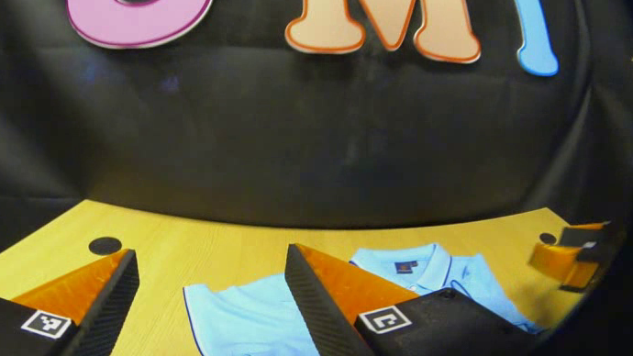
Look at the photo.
What depth would a depth sensor at the camera report for the spread sleeve near (226, 323)?
[A] 17 centimetres [B] 27 centimetres

[B] 27 centimetres

Which one is farther, camera-wise: the surface at (306, 300) or the surface at (280, 284)?
[A] the surface at (306, 300) [B] the surface at (280, 284)

[B] the surface at (280, 284)

Out of the surface at (188, 193) and the surface at (210, 327), which is closer in?
[A] the surface at (210, 327) [B] the surface at (188, 193)

[A] the surface at (210, 327)

For this image, determine the depth of the surface at (83, 300).
[A] 12 centimetres [B] 32 centimetres [C] 20 centimetres [D] 8 centimetres

[D] 8 centimetres

How far does the camera sit from the surface at (146, 301)?
[A] 27 centimetres [B] 41 centimetres

[A] 27 centimetres

Determine the distance from the spread sleeve near (226, 323) to the surface at (146, 301).
[A] 10 centimetres [B] 5 centimetres

[A] 10 centimetres

Please determine how far apart the surface at (210, 327) and the surface at (306, 300) are.
[A] 9 centimetres [B] 21 centimetres [C] 14 centimetres [D] 6 centimetres

[B] 21 centimetres

